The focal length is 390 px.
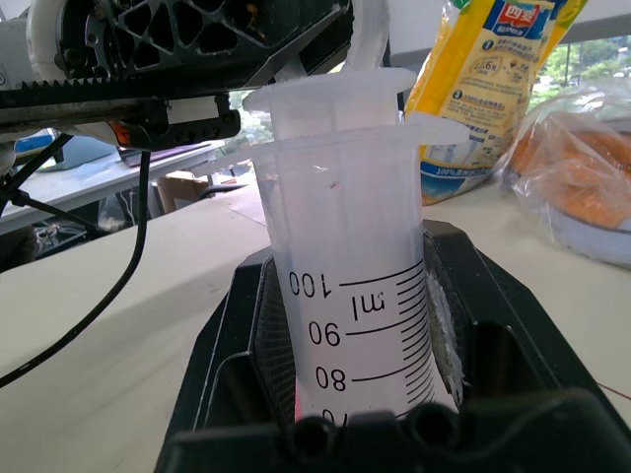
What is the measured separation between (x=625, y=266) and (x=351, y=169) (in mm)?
304

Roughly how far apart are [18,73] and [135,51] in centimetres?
7.7

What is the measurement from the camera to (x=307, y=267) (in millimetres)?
78

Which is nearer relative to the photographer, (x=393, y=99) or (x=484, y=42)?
(x=393, y=99)

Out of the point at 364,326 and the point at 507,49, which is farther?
the point at 507,49

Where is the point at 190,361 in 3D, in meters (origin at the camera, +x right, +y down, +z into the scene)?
(-0.020, 0.021, 0.065)

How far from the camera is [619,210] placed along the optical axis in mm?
281

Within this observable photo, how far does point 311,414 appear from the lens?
8.4 cm

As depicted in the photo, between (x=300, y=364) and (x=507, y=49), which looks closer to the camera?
(x=300, y=364)

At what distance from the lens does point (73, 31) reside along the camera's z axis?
0.110 meters

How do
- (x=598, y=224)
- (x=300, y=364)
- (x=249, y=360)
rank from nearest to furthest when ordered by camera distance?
1. (x=249, y=360)
2. (x=300, y=364)
3. (x=598, y=224)

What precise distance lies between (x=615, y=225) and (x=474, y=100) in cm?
17.1

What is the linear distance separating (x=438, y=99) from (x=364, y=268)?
0.366 m

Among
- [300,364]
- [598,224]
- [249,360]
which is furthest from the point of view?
[598,224]

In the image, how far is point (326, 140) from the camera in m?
0.073

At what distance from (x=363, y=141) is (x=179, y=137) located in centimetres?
7.1

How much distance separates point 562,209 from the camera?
31.6 centimetres

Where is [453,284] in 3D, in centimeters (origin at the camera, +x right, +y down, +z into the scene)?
(2.5, 0.8, 6.8)

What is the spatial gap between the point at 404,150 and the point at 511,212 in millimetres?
366

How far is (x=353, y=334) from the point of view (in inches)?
3.15

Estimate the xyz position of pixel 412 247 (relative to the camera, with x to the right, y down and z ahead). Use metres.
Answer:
(0.021, 0.002, 0.079)

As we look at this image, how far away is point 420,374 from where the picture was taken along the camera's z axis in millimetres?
85

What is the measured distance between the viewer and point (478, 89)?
372 millimetres
